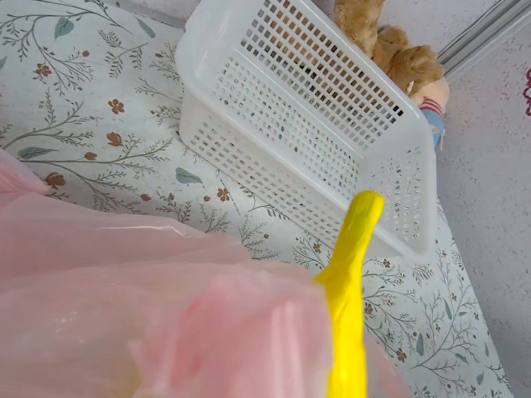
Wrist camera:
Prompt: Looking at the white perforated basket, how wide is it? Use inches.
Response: 13.7 in

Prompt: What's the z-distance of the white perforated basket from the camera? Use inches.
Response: 21.2 in

